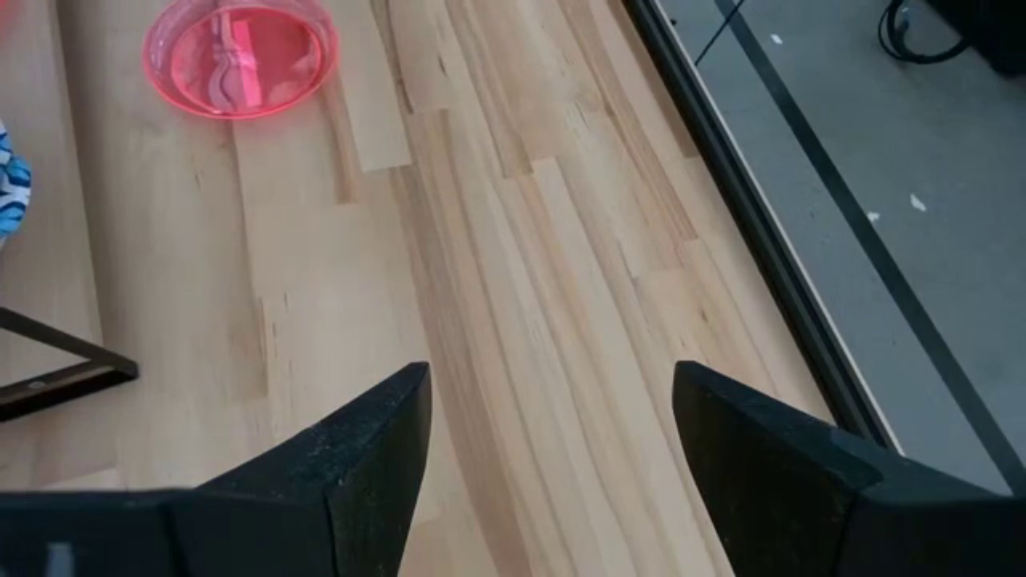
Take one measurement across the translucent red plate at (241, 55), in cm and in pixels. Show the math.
Real size ≈ 15.1 cm
Opposite edges: (145, 60), (335, 60)
Size in pixels = 335 - 145 = 190 px
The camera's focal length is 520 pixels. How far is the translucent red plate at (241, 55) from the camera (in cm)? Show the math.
Distance from the camera = focal length × real size / size in pixels = 520 × 15.1 / 190 = 41.3 cm
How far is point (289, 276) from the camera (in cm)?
37.9
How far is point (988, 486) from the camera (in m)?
1.251
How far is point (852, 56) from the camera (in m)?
1.776
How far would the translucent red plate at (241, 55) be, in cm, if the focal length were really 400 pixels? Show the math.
Distance from the camera = focal length × real size / size in pixels = 400 × 15.1 / 190 = 31.8 cm
